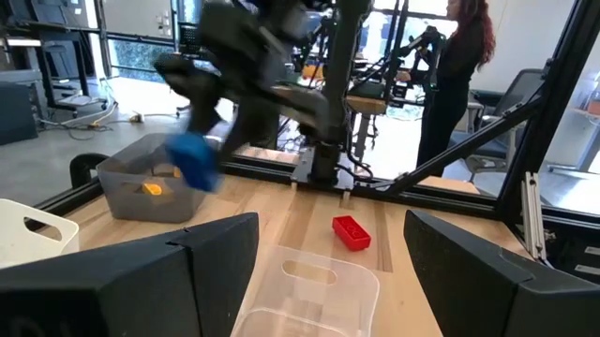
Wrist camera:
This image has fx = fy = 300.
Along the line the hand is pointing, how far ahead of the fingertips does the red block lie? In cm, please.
30.7 centimetres.
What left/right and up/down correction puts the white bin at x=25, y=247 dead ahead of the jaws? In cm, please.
Left by 32.4 centimetres, down by 14.2 centimetres.
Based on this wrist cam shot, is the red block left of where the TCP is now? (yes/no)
No.
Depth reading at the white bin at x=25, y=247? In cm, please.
33.9 centimetres.
